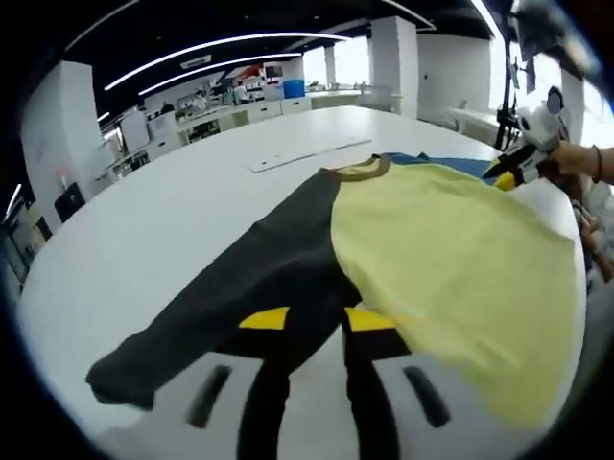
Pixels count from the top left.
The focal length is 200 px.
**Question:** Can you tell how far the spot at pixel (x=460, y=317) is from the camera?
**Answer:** 11.7 cm.

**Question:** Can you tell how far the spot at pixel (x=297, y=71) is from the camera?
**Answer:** 478.0 cm.

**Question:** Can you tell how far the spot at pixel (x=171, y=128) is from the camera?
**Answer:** 151.3 cm.

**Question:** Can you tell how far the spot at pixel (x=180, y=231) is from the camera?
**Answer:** 23.9 cm.

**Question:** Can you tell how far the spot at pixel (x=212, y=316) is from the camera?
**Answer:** 13.5 cm.

